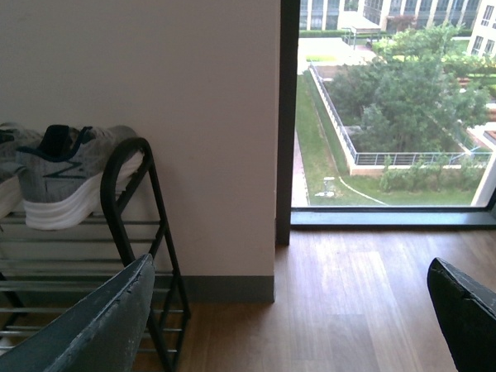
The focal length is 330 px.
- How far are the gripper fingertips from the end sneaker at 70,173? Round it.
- Around 17 inches, I'd say.
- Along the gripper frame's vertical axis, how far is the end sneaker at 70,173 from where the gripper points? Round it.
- Go 5 inches down.
